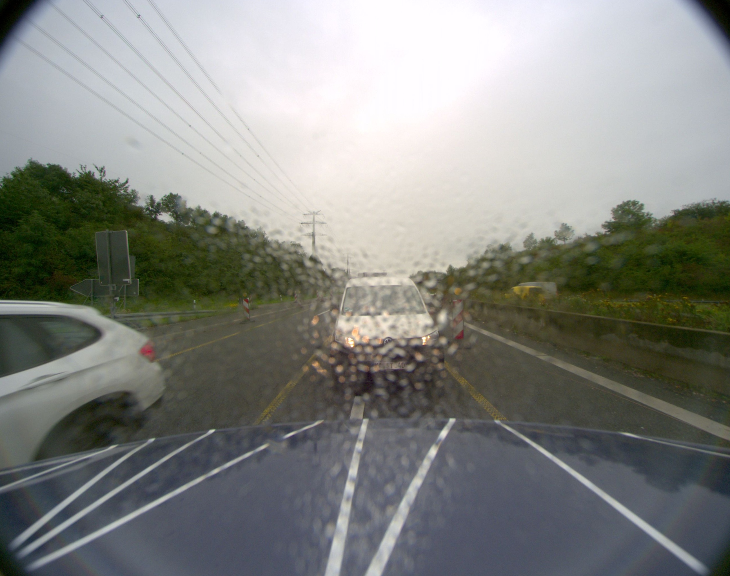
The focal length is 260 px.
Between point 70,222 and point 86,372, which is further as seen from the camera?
point 70,222

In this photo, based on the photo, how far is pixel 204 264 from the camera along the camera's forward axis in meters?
32.6

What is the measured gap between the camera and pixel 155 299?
84.6 feet

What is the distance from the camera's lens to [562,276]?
4729 centimetres

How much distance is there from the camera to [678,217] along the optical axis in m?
55.8

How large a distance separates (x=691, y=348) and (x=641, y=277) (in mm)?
50534

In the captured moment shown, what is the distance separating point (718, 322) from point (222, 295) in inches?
1447

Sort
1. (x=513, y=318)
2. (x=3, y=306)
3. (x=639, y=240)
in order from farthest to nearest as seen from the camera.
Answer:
1. (x=639, y=240)
2. (x=3, y=306)
3. (x=513, y=318)

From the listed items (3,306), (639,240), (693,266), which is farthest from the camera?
(639,240)

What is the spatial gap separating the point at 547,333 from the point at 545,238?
76428mm

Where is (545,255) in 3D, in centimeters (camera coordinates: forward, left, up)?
(6097, -4268, 837)

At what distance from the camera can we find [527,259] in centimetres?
6090

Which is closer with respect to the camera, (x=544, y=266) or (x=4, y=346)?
(x=4, y=346)

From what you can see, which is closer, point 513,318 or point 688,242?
point 513,318

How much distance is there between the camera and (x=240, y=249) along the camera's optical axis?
153ft

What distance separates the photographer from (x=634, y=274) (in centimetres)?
3927

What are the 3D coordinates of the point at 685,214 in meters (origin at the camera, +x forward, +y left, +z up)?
(55.69, -69.32, 16.64)

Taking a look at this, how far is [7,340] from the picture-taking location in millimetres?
1707

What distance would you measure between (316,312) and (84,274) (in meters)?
22.6

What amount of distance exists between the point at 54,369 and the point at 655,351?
24.0ft

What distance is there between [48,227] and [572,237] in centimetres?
9391

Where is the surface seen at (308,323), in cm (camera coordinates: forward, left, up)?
(1255, 282, -162)

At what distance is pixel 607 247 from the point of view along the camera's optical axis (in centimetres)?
4911
